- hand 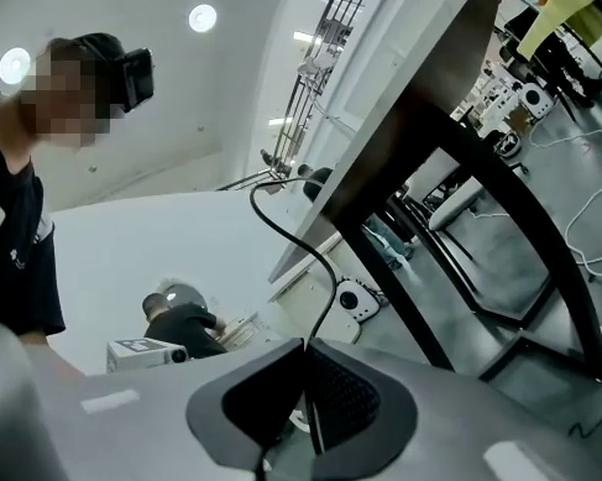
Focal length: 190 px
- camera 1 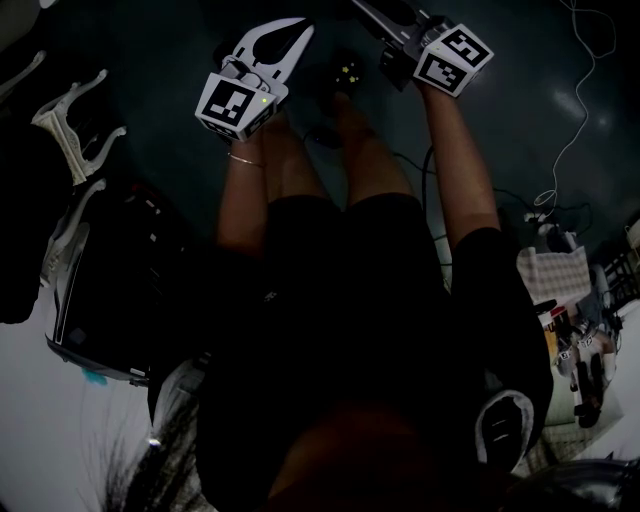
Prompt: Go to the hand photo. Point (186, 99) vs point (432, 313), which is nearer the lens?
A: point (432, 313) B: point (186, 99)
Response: A

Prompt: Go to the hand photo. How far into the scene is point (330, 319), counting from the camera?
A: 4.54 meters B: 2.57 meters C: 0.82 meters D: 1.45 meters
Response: D

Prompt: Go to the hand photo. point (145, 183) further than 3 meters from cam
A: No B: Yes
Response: B

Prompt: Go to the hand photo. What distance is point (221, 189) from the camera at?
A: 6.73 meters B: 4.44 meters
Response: B

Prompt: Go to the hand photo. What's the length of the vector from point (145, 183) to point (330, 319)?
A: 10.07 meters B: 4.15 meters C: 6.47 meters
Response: C

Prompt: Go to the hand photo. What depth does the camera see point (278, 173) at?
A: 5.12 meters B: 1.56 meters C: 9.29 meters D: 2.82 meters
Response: A

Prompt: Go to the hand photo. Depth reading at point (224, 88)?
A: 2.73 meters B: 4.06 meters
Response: B

